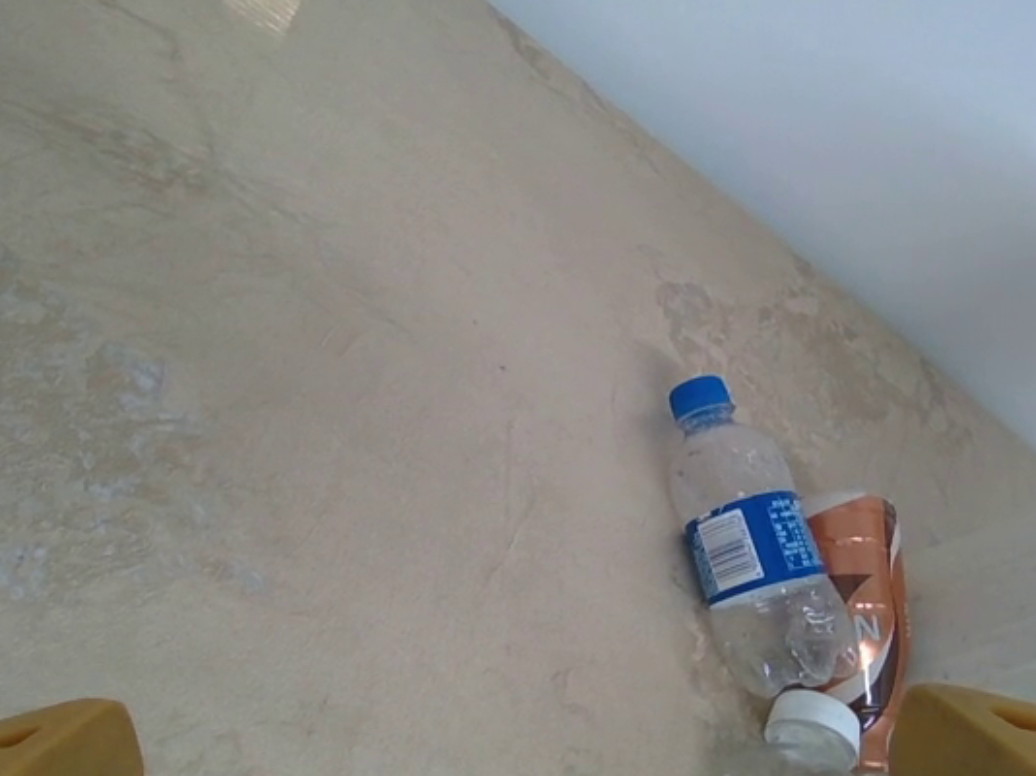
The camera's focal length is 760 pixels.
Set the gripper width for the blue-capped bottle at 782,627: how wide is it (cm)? Around 5.4 centimetres.
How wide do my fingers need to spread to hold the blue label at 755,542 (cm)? Around 5.5 centimetres.
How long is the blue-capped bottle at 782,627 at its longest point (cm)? Around 15.6 centimetres.
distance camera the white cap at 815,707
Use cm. Around 34.8 centimetres.
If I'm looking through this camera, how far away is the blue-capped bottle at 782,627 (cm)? Around 33.8 centimetres.
